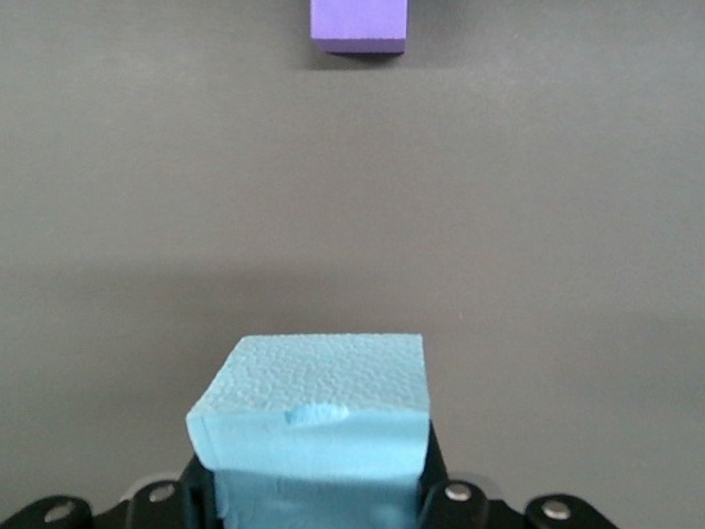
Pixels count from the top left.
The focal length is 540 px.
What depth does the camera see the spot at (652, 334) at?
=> around 0.427 m
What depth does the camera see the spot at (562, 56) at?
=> around 0.387 m
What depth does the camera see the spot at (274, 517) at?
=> around 0.126 m
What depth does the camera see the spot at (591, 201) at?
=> around 0.408 m
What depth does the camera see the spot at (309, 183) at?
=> around 0.424 m
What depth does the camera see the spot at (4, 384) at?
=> around 0.491 m
